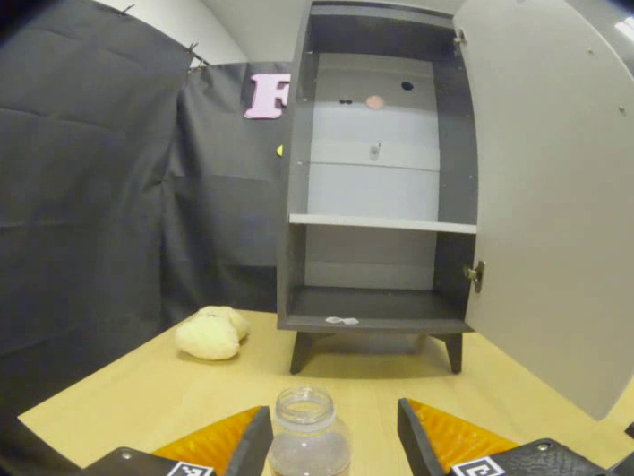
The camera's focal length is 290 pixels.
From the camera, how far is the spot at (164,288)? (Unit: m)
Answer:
1.068 m.
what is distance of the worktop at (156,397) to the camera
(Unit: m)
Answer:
0.359 m.
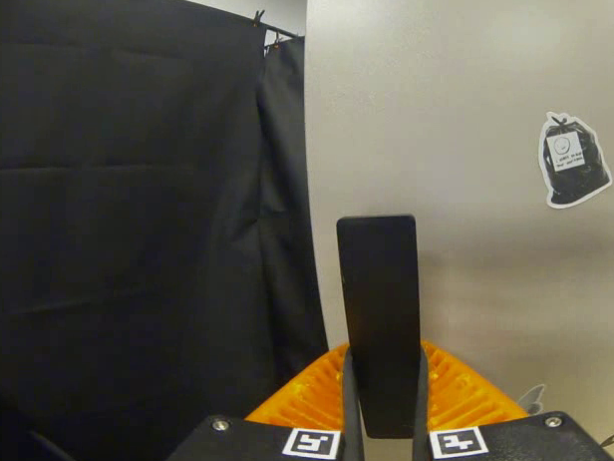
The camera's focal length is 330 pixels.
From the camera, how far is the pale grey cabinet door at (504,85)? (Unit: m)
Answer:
0.114 m.
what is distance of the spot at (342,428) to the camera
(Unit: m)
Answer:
0.084 m.
